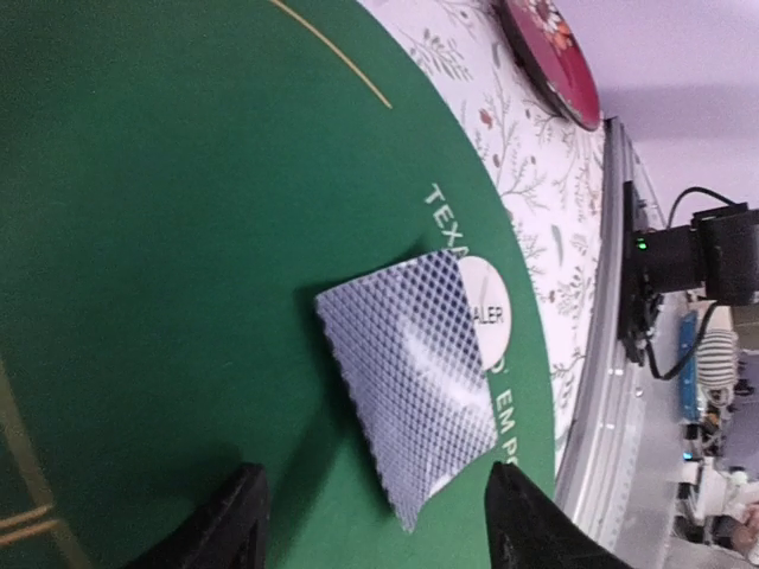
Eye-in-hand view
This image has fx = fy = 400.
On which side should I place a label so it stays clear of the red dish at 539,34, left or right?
Left.
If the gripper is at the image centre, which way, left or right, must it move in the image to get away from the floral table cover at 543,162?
Left.
